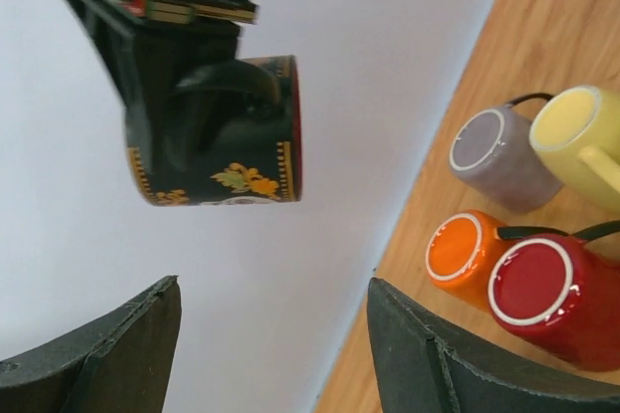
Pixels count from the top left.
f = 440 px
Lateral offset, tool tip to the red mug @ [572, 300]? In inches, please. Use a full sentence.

Measured sideways from the fingers, the position of the red mug @ [572, 300] is 7.9 inches to the right.

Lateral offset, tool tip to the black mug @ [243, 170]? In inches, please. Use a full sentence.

Measured sideways from the fingers, the position of the black mug @ [243, 170] is 0.8 inches to the left.

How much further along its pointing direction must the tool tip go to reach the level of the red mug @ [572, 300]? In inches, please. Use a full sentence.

The remaining forward travel before the fingers are even with the red mug @ [572, 300] is 2.7 inches.

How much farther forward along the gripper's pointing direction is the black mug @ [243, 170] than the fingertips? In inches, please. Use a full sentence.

Along the tool axis, the black mug @ [243, 170] sits beyond the tool tip by 5.1 inches.

